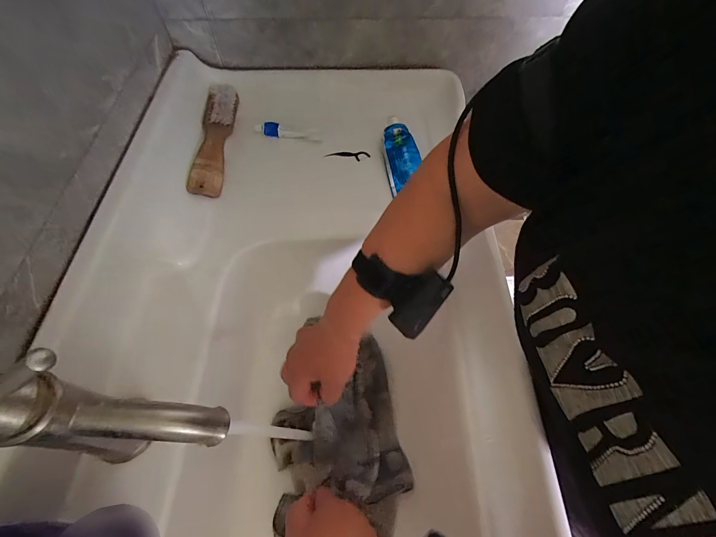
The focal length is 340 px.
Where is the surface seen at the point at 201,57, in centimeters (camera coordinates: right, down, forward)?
(-24.0, -32.3, 52.2)

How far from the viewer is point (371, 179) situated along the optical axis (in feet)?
1.778

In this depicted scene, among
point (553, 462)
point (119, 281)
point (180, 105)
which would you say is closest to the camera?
point (553, 462)

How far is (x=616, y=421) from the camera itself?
18.1 cm

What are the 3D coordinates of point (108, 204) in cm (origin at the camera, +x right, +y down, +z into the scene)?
(-30.0, -7.8, 41.0)

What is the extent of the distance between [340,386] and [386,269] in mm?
147

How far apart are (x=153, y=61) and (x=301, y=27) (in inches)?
8.42

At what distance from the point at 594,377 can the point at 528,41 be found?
55.7cm

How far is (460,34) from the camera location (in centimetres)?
53.8

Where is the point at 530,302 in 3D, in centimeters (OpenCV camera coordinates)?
(12.8, 2.5, 25.4)

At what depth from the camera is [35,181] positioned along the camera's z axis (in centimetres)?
30.5

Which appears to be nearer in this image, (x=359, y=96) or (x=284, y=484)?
(x=284, y=484)

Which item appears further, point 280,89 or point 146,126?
point 280,89

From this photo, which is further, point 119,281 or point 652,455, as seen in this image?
point 119,281

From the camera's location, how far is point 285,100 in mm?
547

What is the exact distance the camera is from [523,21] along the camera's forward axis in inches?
20.62

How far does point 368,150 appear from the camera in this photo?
538 mm

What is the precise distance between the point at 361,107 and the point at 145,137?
0.324 meters

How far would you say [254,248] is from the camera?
46.1 cm

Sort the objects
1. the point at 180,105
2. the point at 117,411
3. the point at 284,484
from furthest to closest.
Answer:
the point at 180,105 → the point at 284,484 → the point at 117,411

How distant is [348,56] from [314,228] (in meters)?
0.283

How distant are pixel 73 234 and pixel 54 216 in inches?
0.95

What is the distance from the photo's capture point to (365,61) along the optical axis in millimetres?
557
